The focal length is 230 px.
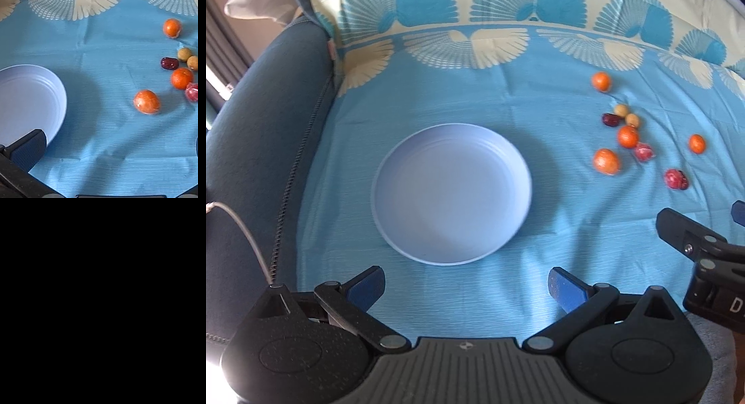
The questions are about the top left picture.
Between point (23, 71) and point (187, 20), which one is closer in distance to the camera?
point (23, 71)

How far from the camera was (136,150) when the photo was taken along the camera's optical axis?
31.5cm

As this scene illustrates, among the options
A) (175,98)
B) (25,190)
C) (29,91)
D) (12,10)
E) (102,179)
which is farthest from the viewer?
(12,10)

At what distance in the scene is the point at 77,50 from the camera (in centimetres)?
45.2

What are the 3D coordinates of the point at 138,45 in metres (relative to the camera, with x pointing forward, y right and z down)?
(0.433, 0.075, -0.103)

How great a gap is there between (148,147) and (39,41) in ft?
1.067

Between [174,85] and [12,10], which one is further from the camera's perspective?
[12,10]

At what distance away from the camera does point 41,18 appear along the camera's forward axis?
0.535 meters

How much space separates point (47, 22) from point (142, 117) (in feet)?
1.082

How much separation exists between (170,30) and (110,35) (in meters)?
0.123

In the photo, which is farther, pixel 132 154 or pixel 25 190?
pixel 132 154

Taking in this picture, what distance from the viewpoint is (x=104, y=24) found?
0.483 meters

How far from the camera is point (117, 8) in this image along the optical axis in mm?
511

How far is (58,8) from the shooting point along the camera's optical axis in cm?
54.3

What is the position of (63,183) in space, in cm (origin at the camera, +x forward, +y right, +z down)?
(29.2, -4.9, 11.3)

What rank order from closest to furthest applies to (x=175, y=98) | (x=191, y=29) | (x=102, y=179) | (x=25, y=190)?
1. (x=25, y=190)
2. (x=102, y=179)
3. (x=175, y=98)
4. (x=191, y=29)

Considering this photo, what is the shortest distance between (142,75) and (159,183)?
7.39 inches

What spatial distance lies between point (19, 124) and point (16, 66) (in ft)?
0.386

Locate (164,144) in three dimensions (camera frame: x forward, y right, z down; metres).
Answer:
(0.314, 0.091, 0.066)

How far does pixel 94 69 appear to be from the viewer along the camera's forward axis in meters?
0.417

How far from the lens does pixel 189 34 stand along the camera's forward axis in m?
0.429

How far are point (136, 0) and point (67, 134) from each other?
364 mm

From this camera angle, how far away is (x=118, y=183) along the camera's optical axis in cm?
29.0
